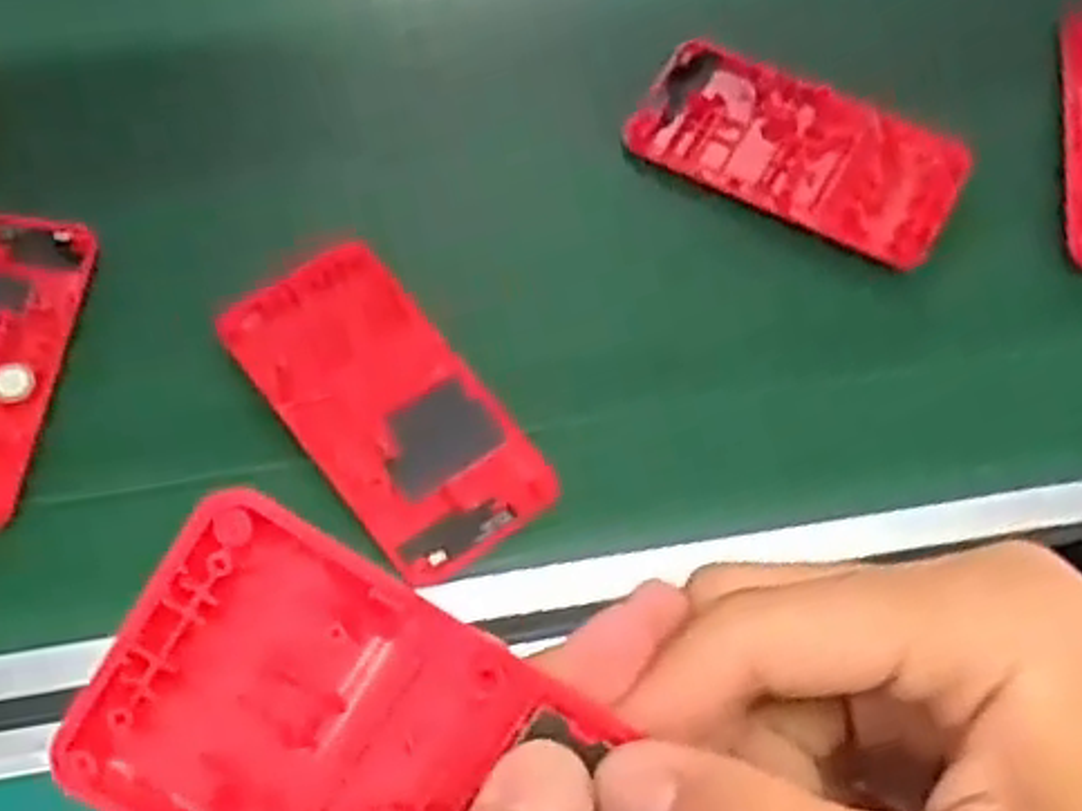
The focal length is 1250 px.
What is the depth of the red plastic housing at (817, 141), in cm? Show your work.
Edge pixels: (650, 88), (952, 216)
Real size ≈ 12.5 cm
Size in the image = sqrt((952 - 650)^2 + (216 - 88)^2) = 328 px
Distance = focal length * real size / size in the image = 1250 * 12.5 / 328 = 47.6 cm
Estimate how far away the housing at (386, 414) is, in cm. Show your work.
Edge pixels: (286, 271), (498, 545)
Real size ≈ 11.8 cm
Size in the image = sqrt((498 - 286)^2 + (545 - 271)^2) = 346 px
Distance = focal length * real size / size in the image = 1250 * 11.8 / 346 = 42.6 cm
